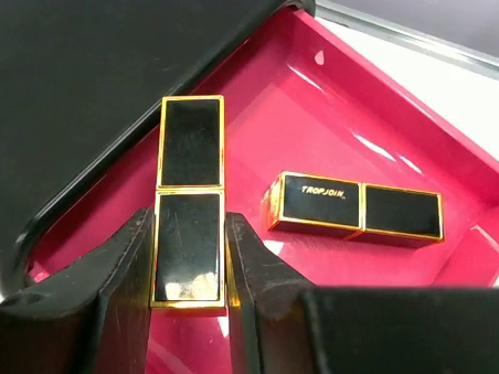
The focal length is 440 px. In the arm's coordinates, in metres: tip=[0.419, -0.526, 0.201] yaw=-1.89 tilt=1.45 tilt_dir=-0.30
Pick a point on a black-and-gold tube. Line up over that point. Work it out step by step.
Black-and-gold tube: pixel (190, 139)
Where the gripper would land: (191, 220)
Error right in the image ≈ 0.001 m
Error up in the image ≈ 0.022 m
Image right, in the arm's axes = (cos(yaw), sin(yaw)) = (cos(-1.89), sin(-1.89)) = (-0.314, -0.949)
Image up, in the arm's axes = (-sin(yaw), cos(yaw)) = (0.949, -0.314)
Move = error right × image right + error up × image up = 0.001 × (-0.314, -0.949) + 0.022 × (0.949, -0.314) = (0.021, -0.008) m
New position = tip + move = (0.419, -0.526) + (0.021, -0.008) = (0.440, -0.534) m
Distance to move = √(0.021² + (-0.008)²) = 0.022 m
Lined up before the move (within 0.02 m)? 0.022 ≥ 0.02, so no
